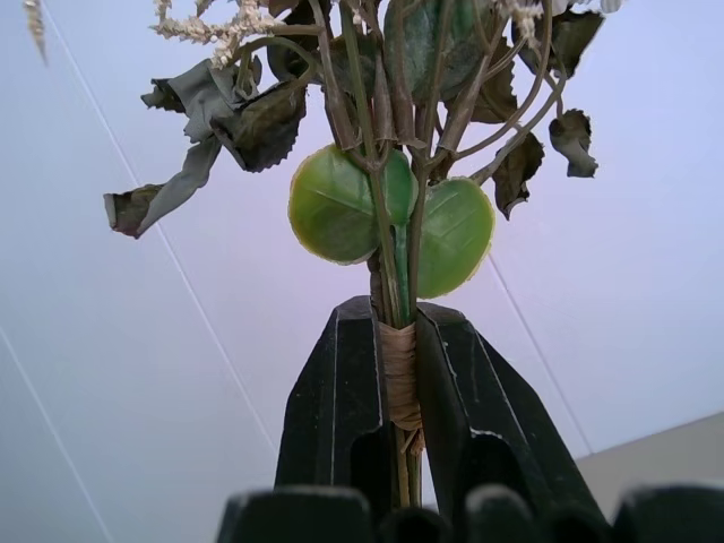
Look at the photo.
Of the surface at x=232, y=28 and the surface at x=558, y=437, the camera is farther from the surface at x=232, y=28.
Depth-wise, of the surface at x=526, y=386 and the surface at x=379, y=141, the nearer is the surface at x=526, y=386.
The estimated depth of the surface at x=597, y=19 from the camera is 10.6 centimetres.
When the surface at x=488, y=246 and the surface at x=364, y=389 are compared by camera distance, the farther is the surface at x=488, y=246.
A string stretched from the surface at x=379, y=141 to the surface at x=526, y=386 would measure 5.5 centimetres.
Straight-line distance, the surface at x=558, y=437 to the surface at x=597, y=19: 9.9 centimetres.
